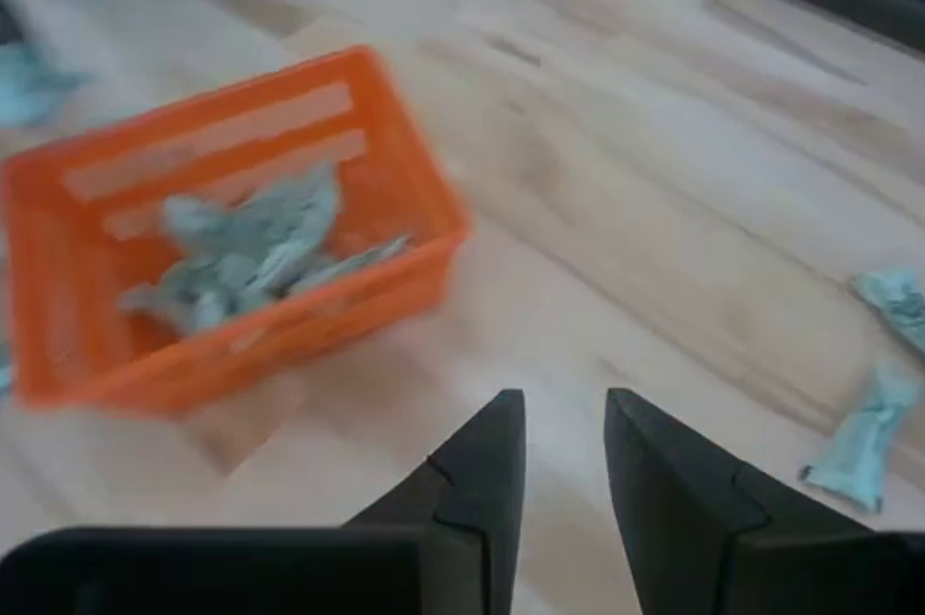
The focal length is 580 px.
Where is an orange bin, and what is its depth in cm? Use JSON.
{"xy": [244, 136], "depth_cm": 25.3}
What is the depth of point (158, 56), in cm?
33.3
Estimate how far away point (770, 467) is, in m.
0.22
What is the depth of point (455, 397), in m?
0.24
